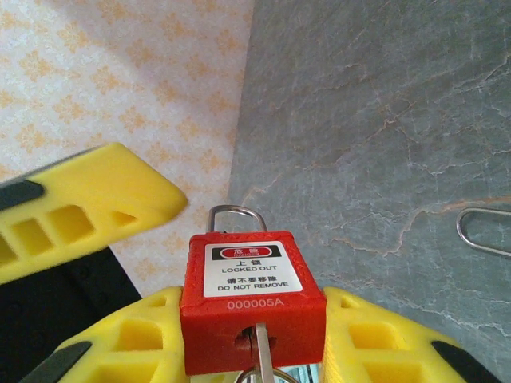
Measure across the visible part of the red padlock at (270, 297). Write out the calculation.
Real size: about 3.7 cm
Endpoints: (181, 306), (322, 292)
Apparent size = sqrt((322 - 181)^2 + (306 - 292)^2) = 142 px
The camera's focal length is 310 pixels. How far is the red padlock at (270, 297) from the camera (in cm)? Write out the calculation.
Depth = focal length * real size / apparent size = 310 * 3.7 / 142 = 8.1 cm
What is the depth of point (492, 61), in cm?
21.9
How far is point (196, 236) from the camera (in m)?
0.11
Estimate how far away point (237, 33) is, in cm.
73.9
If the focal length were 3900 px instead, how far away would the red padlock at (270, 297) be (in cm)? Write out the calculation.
Depth = focal length * real size / apparent size = 3900 * 3.7 / 142 = 101.6 cm
